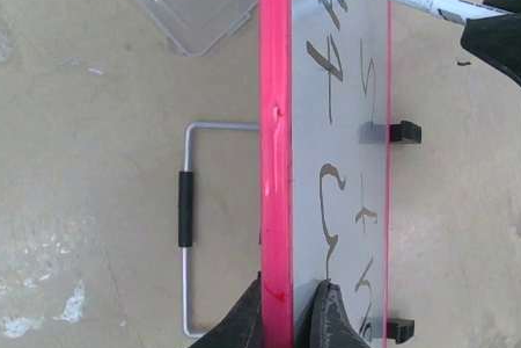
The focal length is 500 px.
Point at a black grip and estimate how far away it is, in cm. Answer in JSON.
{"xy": [184, 208], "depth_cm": 34.7}
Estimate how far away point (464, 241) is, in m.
0.42
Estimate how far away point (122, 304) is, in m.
0.34
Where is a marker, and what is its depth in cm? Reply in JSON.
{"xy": [454, 8], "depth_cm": 21.0}
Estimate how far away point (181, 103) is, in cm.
34.6
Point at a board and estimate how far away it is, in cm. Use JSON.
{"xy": [303, 198], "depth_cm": 11.8}
